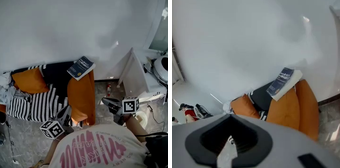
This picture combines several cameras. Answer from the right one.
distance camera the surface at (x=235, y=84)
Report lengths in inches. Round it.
~36 in

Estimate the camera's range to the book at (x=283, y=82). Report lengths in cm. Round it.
~46 cm

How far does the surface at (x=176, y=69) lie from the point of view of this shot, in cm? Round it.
~129 cm

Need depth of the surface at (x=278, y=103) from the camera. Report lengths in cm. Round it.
~41 cm

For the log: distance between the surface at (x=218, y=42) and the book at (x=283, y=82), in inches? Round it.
~25 in

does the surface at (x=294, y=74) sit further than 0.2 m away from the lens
Yes

